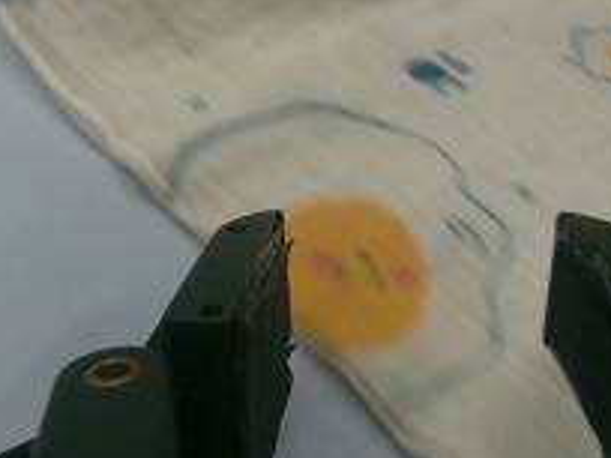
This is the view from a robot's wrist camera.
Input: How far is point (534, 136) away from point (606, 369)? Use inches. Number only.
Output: 3.6
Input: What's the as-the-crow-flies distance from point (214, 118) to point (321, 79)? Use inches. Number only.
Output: 1.2
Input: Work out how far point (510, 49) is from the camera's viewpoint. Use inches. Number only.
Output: 7.1
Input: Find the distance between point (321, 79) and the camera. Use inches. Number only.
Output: 6.8
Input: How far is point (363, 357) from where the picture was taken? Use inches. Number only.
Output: 4.9
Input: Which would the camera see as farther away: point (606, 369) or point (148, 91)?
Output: point (148, 91)
